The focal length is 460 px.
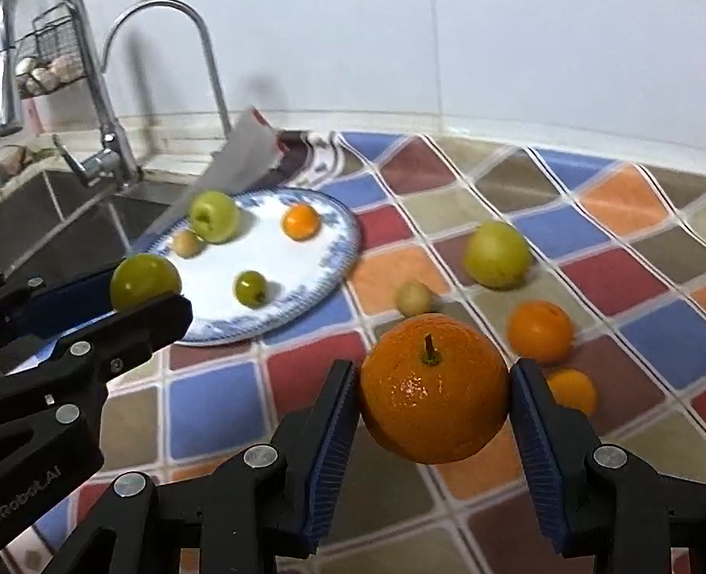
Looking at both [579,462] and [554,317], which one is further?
[554,317]

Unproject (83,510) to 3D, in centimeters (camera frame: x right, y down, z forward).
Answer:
(-18.1, 14.5, 23.3)

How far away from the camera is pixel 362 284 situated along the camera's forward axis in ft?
1.182

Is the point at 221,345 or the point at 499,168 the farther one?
the point at 499,168

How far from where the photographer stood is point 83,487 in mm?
248

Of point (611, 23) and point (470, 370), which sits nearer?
point (470, 370)

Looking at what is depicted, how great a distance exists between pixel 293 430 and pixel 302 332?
0.785 ft

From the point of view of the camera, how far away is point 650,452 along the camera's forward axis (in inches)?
8.04

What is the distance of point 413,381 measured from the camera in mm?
106

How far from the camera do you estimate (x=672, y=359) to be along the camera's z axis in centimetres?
24.5

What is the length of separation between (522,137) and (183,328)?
0.383 m

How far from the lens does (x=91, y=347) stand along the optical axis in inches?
4.83

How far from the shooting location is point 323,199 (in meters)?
0.452

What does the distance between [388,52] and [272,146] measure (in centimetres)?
18.5

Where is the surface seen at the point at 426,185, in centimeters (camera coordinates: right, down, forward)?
(7.5, -10.5, 46.0)

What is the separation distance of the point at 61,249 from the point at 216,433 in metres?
0.457

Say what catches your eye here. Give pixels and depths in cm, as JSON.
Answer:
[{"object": "small tan fruit", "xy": [413, 298], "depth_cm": 31.0}, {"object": "yellow-green fruit", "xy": [496, 255], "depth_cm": 30.6}]

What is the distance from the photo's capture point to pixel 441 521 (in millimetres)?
208
